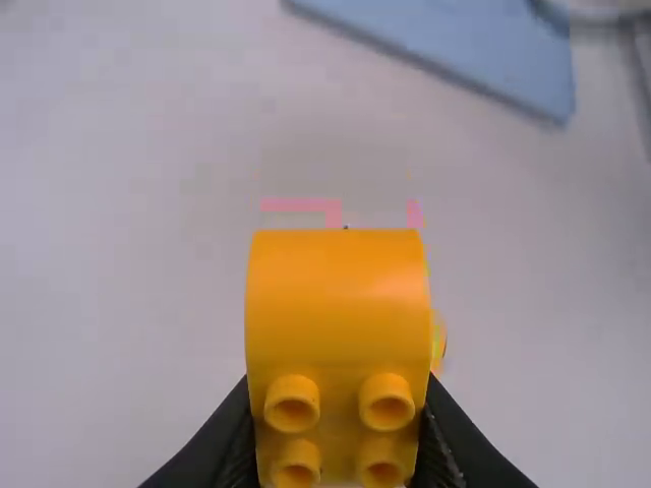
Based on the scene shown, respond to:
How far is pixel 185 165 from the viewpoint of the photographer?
299mm

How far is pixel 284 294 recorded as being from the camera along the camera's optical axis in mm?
68

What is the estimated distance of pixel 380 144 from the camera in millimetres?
368

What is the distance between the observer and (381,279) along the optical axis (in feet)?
0.23

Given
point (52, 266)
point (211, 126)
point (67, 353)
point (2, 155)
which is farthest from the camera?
point (211, 126)

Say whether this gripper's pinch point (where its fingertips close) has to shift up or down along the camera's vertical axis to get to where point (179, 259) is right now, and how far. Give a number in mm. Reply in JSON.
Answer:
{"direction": "up", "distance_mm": 27}

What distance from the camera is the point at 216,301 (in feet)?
0.82

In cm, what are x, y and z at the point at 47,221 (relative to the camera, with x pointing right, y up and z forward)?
(-18.3, 1.7, 25.0)

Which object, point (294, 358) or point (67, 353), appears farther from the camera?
point (67, 353)

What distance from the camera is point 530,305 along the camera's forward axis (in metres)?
0.32

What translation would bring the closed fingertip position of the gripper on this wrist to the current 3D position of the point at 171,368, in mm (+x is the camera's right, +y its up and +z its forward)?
(-93, -34, 130)

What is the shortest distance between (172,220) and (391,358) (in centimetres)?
24.2

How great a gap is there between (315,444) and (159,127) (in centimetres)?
30.4

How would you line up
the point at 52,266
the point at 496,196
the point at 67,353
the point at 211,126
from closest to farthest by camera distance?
the point at 67,353
the point at 52,266
the point at 211,126
the point at 496,196

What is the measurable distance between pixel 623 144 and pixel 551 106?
104mm

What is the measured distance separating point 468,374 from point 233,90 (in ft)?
0.99

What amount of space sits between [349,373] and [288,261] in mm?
22

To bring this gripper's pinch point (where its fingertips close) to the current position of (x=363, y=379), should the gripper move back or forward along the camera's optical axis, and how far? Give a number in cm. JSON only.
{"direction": "back", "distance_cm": 2.7}

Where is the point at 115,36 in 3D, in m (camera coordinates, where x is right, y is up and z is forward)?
(-0.196, 0.190, 0.353)

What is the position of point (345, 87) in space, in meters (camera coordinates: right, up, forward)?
(0.011, 0.161, 0.399)

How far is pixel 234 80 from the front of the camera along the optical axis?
362 mm

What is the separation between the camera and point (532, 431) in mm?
262

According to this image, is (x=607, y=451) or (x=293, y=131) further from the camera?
(x=293, y=131)

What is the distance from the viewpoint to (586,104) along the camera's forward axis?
20.31 inches

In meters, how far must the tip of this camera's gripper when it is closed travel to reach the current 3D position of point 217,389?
0.15

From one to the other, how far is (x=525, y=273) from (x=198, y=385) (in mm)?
268

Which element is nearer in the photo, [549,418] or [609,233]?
[549,418]
